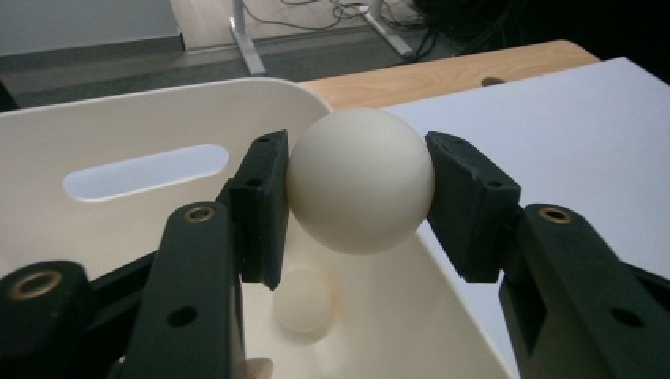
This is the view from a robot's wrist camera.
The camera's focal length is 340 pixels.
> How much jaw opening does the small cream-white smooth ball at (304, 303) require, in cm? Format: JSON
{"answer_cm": 4.2}
